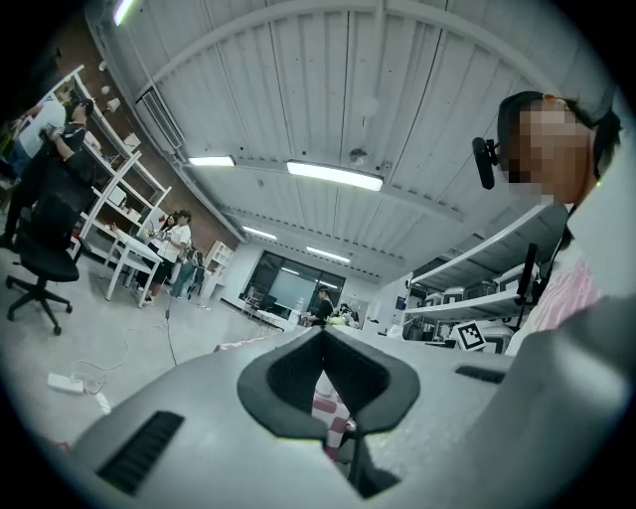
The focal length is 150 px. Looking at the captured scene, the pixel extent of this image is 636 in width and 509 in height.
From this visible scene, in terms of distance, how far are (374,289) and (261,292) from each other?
419.5cm

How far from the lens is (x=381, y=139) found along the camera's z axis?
4.692 feet

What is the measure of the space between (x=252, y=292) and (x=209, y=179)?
4082 millimetres

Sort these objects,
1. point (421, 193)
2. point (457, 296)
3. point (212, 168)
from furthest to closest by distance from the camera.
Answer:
1. point (212, 168)
2. point (421, 193)
3. point (457, 296)

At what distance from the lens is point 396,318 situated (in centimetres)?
488.3

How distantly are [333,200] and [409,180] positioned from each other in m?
1.368

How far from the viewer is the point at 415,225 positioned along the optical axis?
243.8cm

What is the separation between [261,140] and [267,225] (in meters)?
2.550

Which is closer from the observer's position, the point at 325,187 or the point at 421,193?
the point at 421,193

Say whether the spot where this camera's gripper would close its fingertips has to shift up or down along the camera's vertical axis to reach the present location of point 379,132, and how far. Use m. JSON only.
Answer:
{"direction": "up", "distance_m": 1.427}

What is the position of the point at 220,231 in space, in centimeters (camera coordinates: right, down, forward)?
(-373.7, -84.5, 499.3)

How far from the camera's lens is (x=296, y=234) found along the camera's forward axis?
4.091m

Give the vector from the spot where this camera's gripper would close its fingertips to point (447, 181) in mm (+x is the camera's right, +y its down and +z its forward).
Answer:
(1653, -996, 1386)

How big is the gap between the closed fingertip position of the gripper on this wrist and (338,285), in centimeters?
556.8

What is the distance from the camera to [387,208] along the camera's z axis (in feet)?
7.816

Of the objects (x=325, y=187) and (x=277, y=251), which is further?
(x=277, y=251)

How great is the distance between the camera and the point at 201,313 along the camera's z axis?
9.014ft

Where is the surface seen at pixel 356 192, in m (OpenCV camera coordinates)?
(0.595, -1.012, 2.339)

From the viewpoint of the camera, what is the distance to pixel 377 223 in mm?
2821

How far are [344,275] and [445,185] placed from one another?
4477 millimetres

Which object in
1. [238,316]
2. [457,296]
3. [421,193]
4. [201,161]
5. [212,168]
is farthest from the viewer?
[238,316]

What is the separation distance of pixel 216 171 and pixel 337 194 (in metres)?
2.984

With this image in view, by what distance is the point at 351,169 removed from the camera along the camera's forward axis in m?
1.612

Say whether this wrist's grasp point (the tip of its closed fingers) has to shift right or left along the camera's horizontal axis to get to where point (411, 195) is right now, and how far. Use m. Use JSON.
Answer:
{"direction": "right", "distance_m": 1.318}

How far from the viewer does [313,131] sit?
1.623 meters

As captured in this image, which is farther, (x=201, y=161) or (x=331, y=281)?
(x=331, y=281)

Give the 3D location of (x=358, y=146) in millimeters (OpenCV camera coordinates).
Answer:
(478, -1345, 1623)
